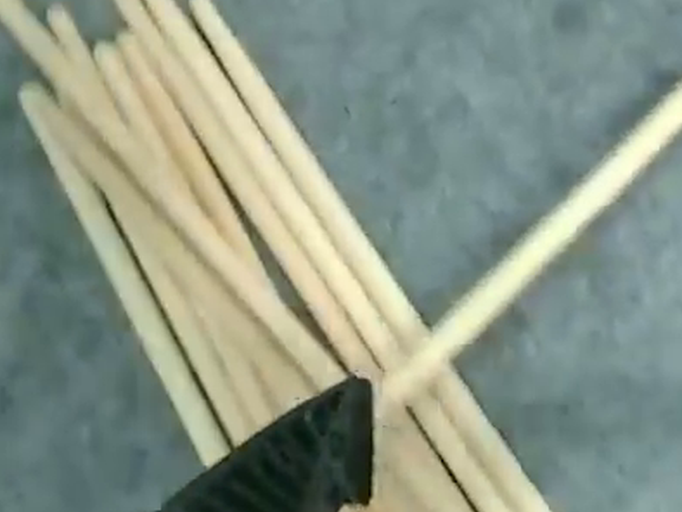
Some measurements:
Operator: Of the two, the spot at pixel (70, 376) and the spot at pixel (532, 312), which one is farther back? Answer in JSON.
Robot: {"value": "spot at pixel (70, 376)"}
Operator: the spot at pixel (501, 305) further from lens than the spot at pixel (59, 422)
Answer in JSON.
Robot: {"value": false}
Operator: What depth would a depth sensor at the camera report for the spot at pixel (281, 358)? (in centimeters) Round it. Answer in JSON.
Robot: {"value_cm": 16}
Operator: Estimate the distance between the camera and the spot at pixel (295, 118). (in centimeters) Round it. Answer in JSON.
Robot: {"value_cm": 16}
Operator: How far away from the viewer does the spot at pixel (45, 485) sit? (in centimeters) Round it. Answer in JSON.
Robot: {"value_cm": 18}
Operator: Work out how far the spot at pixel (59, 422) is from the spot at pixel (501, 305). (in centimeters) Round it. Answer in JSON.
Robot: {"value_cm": 10}
